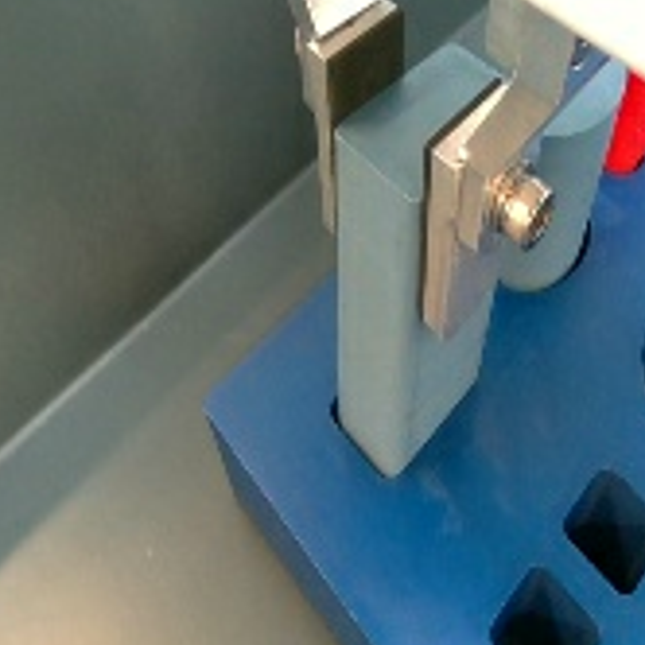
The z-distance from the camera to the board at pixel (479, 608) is 16 cm.
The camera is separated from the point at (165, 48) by 25 cm.
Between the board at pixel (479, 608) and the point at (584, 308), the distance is 9 cm.
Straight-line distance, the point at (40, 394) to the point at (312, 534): 14 cm.
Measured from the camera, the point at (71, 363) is 26 cm away.
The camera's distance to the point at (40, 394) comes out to 25 cm.
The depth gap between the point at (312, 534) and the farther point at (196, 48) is 9 cm.
